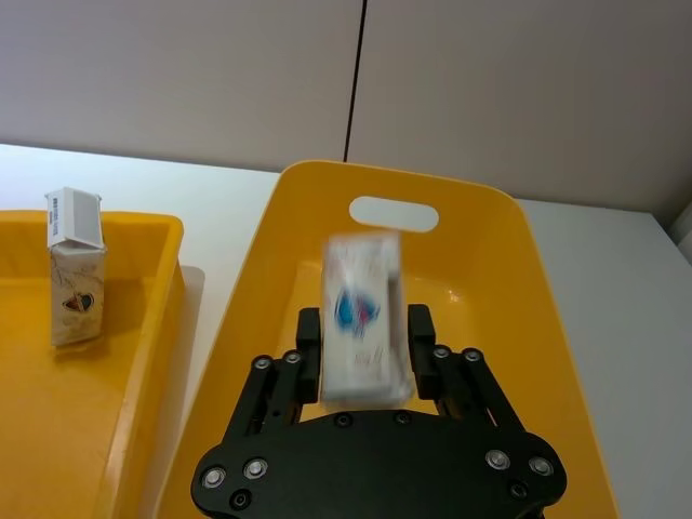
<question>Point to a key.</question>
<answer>No key visible.</answer>
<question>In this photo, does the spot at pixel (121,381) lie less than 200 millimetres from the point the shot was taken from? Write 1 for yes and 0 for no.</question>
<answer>0</answer>
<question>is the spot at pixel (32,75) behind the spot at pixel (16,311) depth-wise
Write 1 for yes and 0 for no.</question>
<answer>1</answer>
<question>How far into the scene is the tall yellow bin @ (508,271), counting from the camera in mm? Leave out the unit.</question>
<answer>354</answer>
